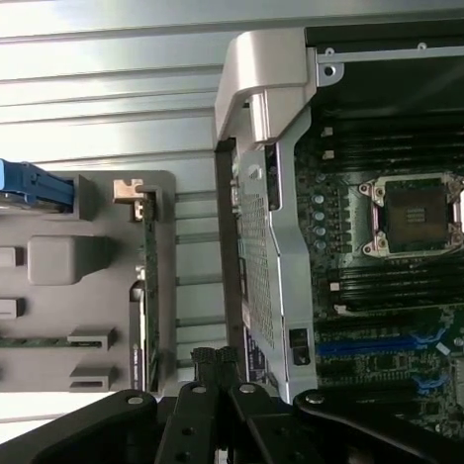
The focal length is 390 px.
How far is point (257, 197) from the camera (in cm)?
24.5
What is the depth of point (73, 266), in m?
0.23
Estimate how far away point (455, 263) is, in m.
0.36
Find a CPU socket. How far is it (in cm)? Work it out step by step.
Pixel: (417, 223)
Opposite edges: (371, 218), (460, 213)
Size in the image = sqrt((460 - 371)**2 + (218 - 213)**2) = 89 px
True size ~ 8.2 cm
Distance from the camera = focal length * true size / size in the image = 390 * 8.2 / 89 = 35.9 cm
